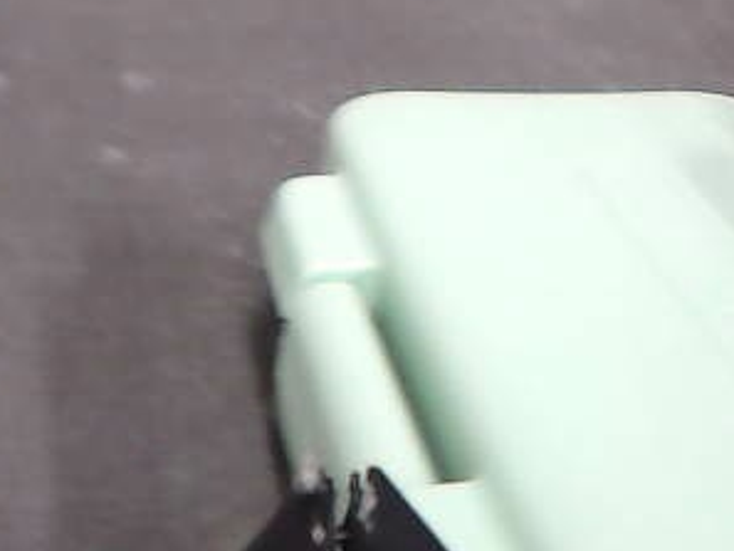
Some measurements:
how far is the flat griddle cover at <700, 433> from the point at <352, 418> in real life
In cm, please. Digits only.
7.7

What's the distance to the point at <90, 63> from the camera position? In cm, please. Digits only.
54.0

The point at <218, 216> or the flat griddle cover at <700, 433>, farther from camera?
point at <218, 216>

Depth of the point at <488, 70> from the viewer? In cm, please. Digits only.
59.3

Distance of the point at <715, 339> from the lens? In cm, please. Digits only.
27.4

Is the point at <352, 418> less than 60 cm away from where the picture was taken? (yes/no)
yes

Work out how far the point at <572, 483> is from the camera's viewpoint. In cm, please. Digits only.
23.0

Work out how far the point at <223, 16> is from the camera's viewpoint. In cm, please. Digits only.
60.4

